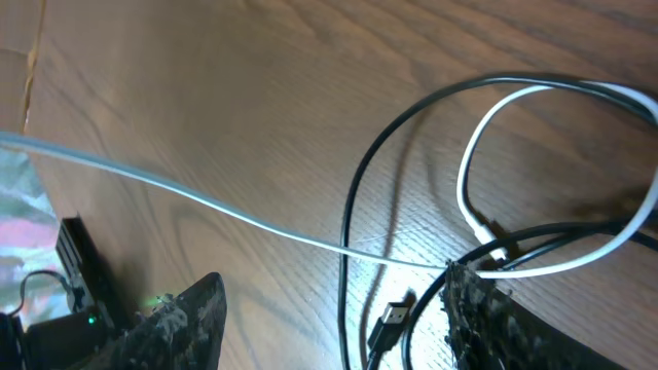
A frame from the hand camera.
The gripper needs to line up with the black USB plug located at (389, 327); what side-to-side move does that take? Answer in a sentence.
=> Laterally, the black USB plug located at (389, 327) lies away from the gripper tips by 3.7 cm to the right.
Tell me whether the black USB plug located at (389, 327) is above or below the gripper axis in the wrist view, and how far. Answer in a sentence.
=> Viewed through the wrist-mounted camera, the black USB plug located at (389, 327) is displaced vertically from the gripper's boresight by 8.7 cm down.
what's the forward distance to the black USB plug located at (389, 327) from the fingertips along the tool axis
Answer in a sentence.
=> The fingertips would come level with the black USB plug located at (389, 327) after a forward move of 7.2 cm.
